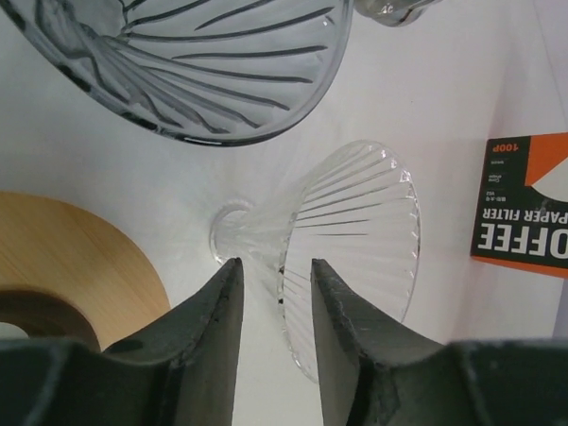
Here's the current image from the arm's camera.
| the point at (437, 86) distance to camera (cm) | 35 |
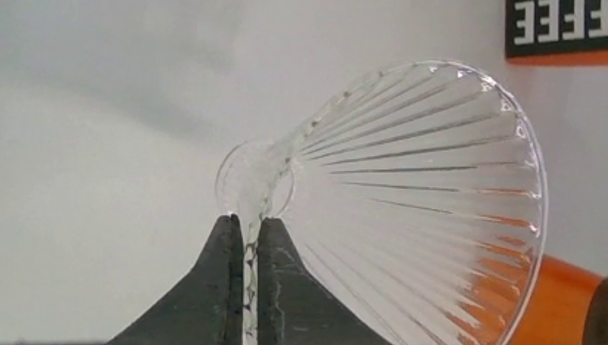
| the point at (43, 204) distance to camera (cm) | 22 |
